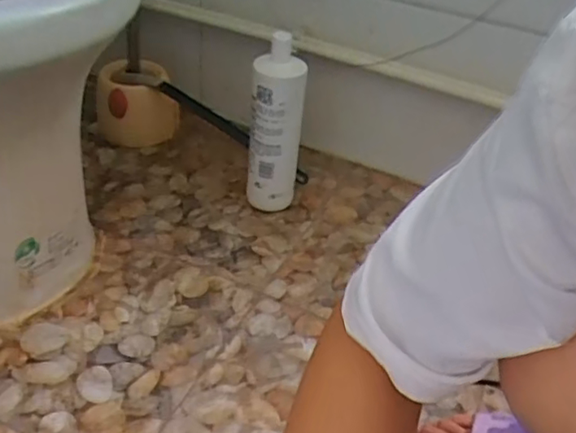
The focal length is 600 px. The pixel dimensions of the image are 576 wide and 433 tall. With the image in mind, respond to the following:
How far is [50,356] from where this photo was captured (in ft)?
2.295

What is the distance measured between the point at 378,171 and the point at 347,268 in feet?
0.947

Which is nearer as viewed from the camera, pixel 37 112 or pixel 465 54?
pixel 37 112

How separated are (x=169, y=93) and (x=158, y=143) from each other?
128 millimetres

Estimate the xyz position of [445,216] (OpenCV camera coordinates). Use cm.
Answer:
(7.5, 0.0, 28.3)

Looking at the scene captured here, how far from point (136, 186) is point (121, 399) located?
0.416 metres

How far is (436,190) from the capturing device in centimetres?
30.5

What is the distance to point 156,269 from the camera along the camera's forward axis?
83.7 cm

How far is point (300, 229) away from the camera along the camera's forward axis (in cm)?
93.0

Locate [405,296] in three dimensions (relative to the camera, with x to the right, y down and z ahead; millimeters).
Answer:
(57, 39, 287)

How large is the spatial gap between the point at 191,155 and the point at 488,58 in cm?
57.5

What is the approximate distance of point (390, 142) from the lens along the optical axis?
3.626 ft

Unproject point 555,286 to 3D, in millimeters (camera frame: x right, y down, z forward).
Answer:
(108, 28, 241)

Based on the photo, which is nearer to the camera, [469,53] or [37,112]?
[37,112]

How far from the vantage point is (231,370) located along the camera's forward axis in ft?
2.316

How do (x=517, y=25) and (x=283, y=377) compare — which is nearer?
(x=283, y=377)

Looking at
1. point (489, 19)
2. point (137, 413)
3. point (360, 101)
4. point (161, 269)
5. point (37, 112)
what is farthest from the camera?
point (489, 19)

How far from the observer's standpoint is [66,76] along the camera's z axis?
55.4 cm

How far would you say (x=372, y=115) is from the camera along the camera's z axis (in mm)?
1011

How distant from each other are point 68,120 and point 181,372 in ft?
1.026

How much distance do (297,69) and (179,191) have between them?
12.36 inches

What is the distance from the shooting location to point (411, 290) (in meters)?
0.283

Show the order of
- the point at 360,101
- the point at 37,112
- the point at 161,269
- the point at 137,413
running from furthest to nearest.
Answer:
1. the point at 360,101
2. the point at 161,269
3. the point at 137,413
4. the point at 37,112
